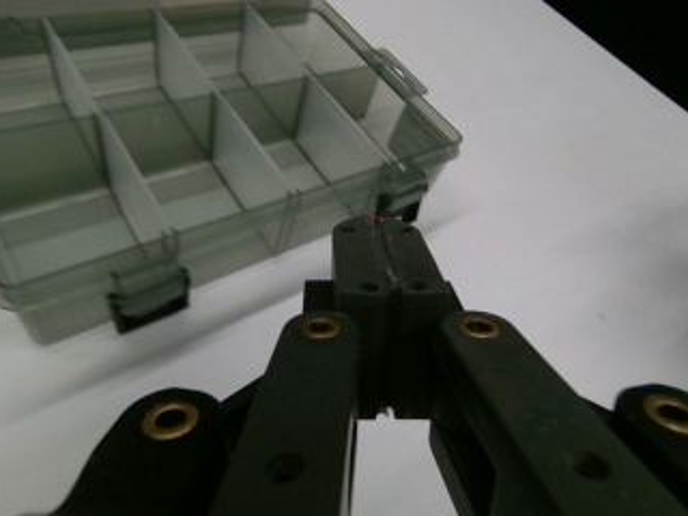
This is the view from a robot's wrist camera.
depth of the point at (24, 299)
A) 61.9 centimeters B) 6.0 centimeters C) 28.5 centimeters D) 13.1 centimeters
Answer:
D
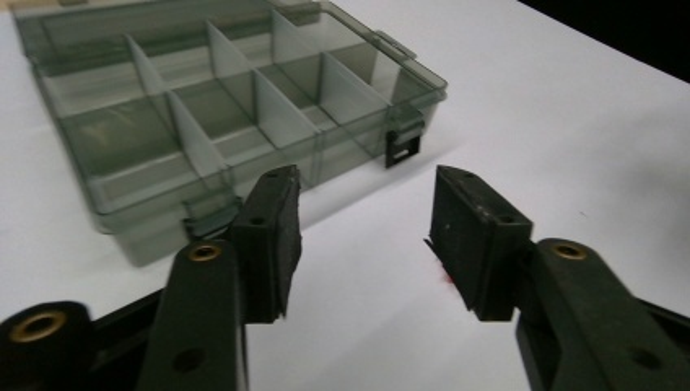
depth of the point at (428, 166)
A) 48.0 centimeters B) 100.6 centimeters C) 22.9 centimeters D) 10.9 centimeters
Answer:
C
